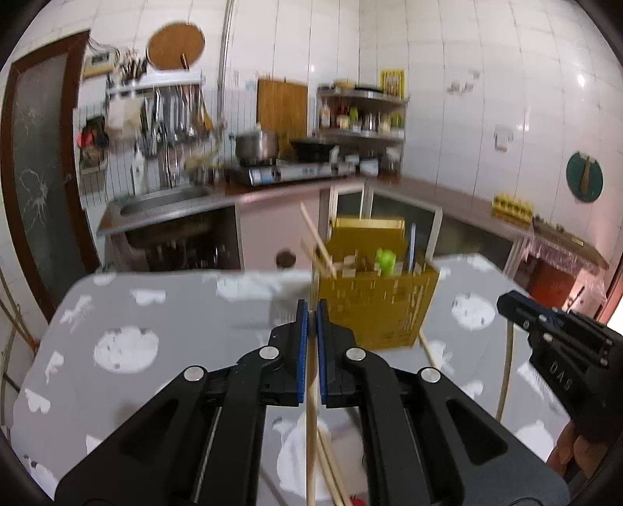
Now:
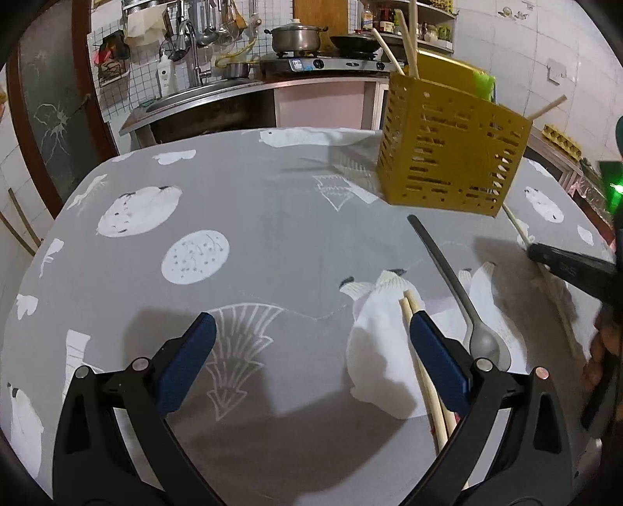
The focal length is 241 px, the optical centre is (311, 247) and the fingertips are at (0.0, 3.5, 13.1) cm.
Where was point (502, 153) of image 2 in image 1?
[408, 304]
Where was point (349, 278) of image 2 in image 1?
[278, 418]
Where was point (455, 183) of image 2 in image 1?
[369, 333]
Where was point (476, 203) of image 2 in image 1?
[391, 341]
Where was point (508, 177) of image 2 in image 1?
[419, 314]
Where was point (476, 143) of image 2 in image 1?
[381, 306]
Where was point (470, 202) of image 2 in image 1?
[385, 342]
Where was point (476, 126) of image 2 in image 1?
[380, 296]
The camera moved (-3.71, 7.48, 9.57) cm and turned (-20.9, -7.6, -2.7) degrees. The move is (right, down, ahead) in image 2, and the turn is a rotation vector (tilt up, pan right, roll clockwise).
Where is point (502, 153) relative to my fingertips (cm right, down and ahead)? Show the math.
Match in image 1: (408, 304)
Lens distortion: too large to triangulate
Estimated depth ≈ 17.5 cm
Right of the camera ≈ 19.7 cm
Down from the camera ≈ -9.7 cm
Offset = (right, down, depth) − fingertips = (19.7, -9.7, 17.5) − (0.0, 3.5, 13.1) = (19.7, -13.2, 4.4) cm
Between the fingers? no
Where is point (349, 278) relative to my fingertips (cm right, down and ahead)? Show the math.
Match in image 1: (278, 418)
Lens distortion: too large to triangulate
Estimated depth ≈ 17.3 cm
Right of the camera = (x − centre x) × depth ÷ focal length = (349 − 311) × 17.3 ÷ 241 = 2.7 cm
Down from the camera = (y − centre y) × depth ÷ focal length = (278 − 247) × 17.3 ÷ 241 = 2.2 cm
Offset = (right, down, depth) − fingertips = (2.7, 2.2, 17.3) − (0.0, 3.5, 13.1) = (2.7, -1.3, 4.2) cm
Between the fingers? no
